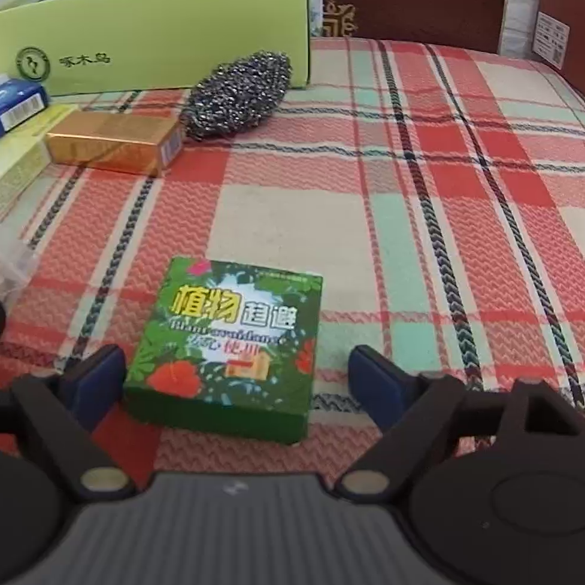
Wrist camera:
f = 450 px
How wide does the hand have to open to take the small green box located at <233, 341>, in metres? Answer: 0.060 metres
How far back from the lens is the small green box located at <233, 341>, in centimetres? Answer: 14.6 centimetres
